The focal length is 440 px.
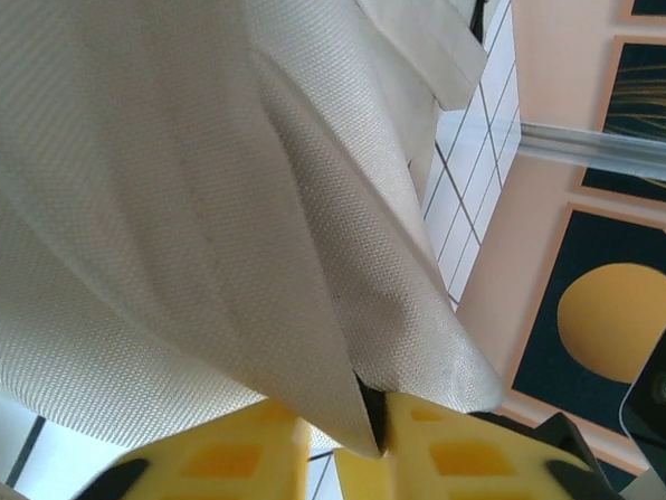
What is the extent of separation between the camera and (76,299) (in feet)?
0.311

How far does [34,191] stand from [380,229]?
0.233ft

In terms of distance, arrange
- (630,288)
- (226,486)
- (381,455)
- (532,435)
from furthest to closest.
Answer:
(630,288) → (532,435) → (381,455) → (226,486)

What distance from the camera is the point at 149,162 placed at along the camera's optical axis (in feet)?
0.303

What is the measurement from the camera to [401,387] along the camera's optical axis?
9.8 cm

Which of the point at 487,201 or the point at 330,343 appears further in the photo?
the point at 487,201

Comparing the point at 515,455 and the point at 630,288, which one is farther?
the point at 630,288

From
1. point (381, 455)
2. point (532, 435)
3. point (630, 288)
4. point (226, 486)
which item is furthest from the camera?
point (630, 288)

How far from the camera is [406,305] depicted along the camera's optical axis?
4.02 inches

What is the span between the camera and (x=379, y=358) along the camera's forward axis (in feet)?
0.320

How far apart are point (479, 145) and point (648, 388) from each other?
1.434ft

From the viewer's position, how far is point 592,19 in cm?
49.0

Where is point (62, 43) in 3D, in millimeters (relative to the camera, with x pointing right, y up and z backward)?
(-53, 41, -87)

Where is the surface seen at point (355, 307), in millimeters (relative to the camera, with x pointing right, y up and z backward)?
(5, -13, -101)

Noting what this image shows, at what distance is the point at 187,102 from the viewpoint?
3.77 inches

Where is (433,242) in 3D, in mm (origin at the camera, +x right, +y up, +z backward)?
(110, 9, -486)

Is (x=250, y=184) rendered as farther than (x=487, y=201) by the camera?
No

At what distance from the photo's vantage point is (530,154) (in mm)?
760

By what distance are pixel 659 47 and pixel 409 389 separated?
59.3cm

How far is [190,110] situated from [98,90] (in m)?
0.018

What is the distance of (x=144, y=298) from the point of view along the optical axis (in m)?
0.087

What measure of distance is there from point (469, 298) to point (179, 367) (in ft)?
2.277
